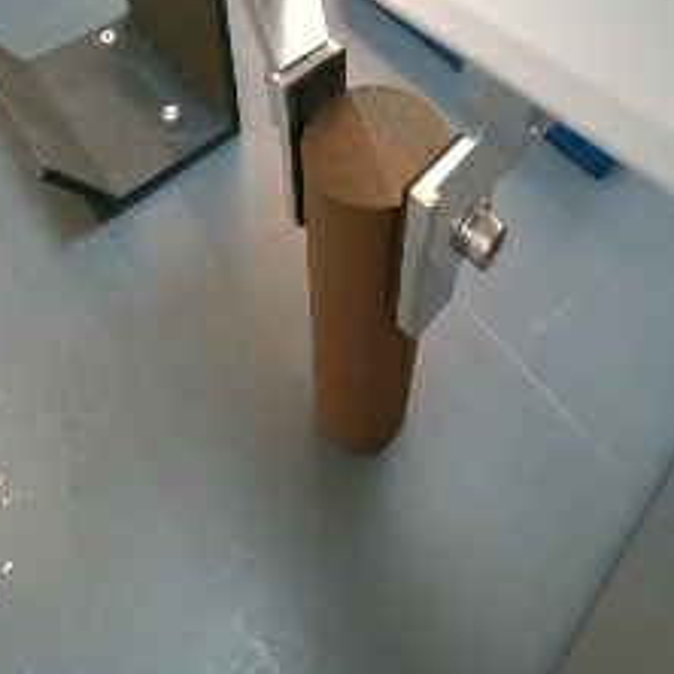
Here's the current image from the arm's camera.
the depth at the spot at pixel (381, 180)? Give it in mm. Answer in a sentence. The z-distance from the camera to the spot at pixel (381, 180) is 120 mm.
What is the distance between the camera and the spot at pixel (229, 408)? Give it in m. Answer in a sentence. The z-distance from the camera to the spot at pixel (229, 408) is 0.205 m.
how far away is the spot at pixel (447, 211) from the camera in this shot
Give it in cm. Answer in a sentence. The spot at pixel (447, 211) sits 10.9 cm from the camera.
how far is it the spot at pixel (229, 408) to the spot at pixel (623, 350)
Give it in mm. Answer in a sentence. Going straight from the spot at pixel (229, 408) to the spot at pixel (623, 350) covers 186 mm.
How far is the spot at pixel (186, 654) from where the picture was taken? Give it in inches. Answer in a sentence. From where the picture was taken, the spot at pixel (186, 654) is about 6.5 in away.
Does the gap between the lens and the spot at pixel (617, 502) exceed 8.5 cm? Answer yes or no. yes
